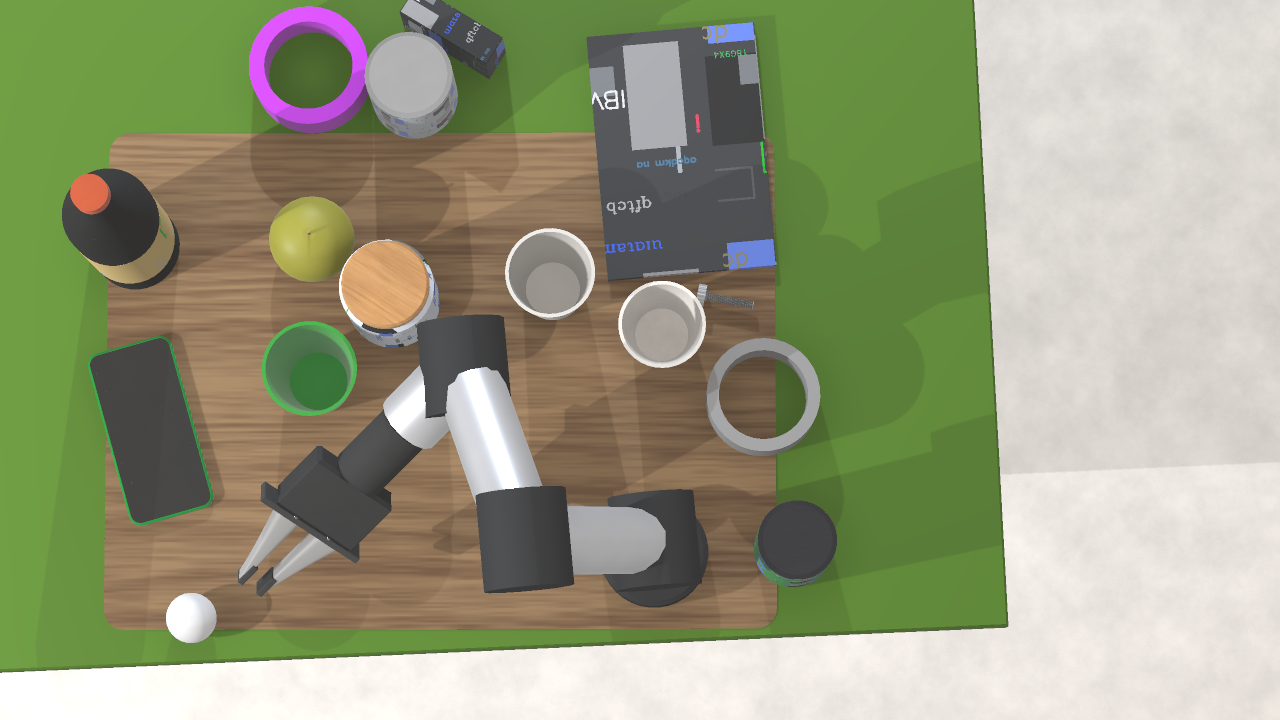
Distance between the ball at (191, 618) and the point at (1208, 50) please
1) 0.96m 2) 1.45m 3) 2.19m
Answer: 2) 1.45m
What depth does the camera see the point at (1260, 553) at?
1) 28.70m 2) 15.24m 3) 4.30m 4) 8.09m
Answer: 3) 4.30m
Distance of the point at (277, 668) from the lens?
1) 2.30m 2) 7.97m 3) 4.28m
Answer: 3) 4.28m
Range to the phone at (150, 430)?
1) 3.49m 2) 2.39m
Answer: 1) 3.49m
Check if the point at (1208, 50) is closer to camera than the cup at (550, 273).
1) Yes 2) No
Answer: 2) No
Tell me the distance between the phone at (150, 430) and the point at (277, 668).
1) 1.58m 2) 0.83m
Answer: 2) 0.83m
